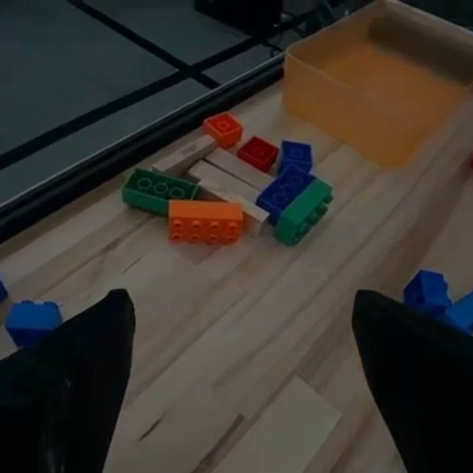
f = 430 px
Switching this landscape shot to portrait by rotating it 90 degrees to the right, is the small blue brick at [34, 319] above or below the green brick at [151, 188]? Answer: above
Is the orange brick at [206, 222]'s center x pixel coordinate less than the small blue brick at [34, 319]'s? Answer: no
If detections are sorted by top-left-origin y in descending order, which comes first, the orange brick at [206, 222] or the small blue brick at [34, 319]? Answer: the small blue brick
